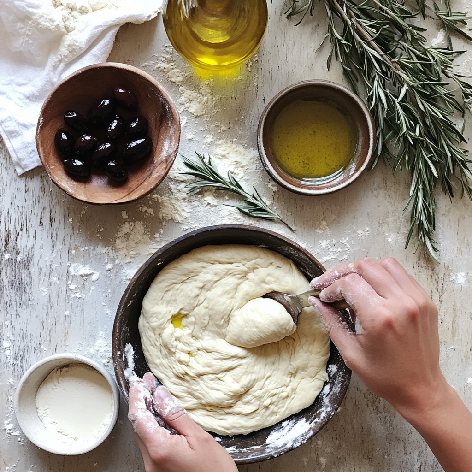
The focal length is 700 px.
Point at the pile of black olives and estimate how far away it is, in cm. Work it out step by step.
Location: (104, 138)
Endpoints: (61, 158), (145, 119)
Span in the image = √((145 − 61)² + (158 − 119)²) = 93 px
Actual span ≈ 8.7 cm
Distance = focal length × actual span ÷ span in the image = 700 × 8.7 ÷ 93 = 65.5 cm
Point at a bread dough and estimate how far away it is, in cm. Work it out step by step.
Location: (205, 332)
Endpoints: (173, 261), (289, 414)
Span in the image = √((289 − 173)² + (414 − 261)²) = 192 px
Actual span ≈ 17.9 cm
Distance = focal length × actual span ÷ span in the image = 700 × 17.9 ÷ 192 = 65.3 cm
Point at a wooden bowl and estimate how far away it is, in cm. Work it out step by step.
Location: (131, 339)
Endpoints: (153, 255), (314, 434)
Span in the image = √((314 − 153)² + (434 − 255)²) = 241 px
Actual span ≈ 22.1 cm
Distance = focal length × actual span ÷ span in the image = 700 × 22.1 ÷ 241 = 64.2 cm
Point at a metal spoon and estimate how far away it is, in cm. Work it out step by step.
Location: (300, 302)
Endpoints: (262, 297), (349, 305)
Span in the image = √((349 − 262)² + (305 − 297)²) = 87 px
Actual span ≈ 8.0 cm
Distance = focal length × actual span ÷ span in the image = 700 × 8.0 ÷ 87 = 64.4 cm
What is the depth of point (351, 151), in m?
0.682
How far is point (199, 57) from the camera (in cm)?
65.6
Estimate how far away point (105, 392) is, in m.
0.658
